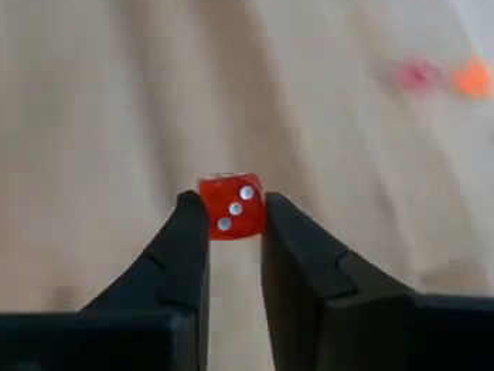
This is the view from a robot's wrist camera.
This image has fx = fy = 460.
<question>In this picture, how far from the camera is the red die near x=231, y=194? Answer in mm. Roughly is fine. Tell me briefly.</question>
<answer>The red die near x=231, y=194 appears at a camera distance of 100 mm.</answer>
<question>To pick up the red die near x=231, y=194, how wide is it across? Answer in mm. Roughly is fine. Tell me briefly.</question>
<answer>The physical width of the red die near x=231, y=194 comes out to 13 mm.</answer>
